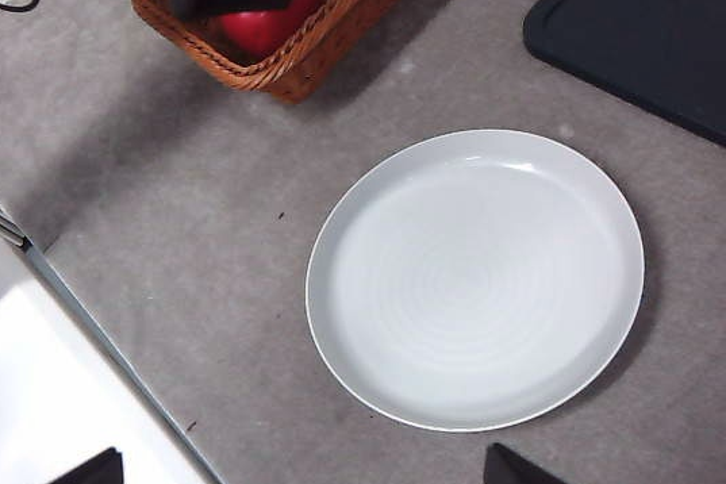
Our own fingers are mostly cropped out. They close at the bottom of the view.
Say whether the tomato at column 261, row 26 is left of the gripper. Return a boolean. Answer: True
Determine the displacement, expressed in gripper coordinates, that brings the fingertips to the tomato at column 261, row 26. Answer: Left by 0.031 meters, up by 0.109 meters and forward by 0.383 meters
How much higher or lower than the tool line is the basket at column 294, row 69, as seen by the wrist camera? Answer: Up by 0.080 meters
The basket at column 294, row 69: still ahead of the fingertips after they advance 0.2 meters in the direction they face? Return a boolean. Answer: True
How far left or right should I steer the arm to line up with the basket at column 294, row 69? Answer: Left by 0.007 meters
